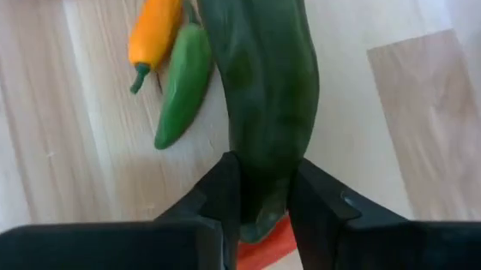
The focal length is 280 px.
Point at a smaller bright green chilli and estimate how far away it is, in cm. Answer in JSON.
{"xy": [182, 86], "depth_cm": 11.5}
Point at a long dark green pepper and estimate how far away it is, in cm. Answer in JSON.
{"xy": [266, 81], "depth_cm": 8.1}
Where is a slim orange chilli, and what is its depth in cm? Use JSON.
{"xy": [157, 17], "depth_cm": 11.8}
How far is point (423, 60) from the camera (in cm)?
13.2
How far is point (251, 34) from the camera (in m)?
0.08
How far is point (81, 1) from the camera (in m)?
0.13
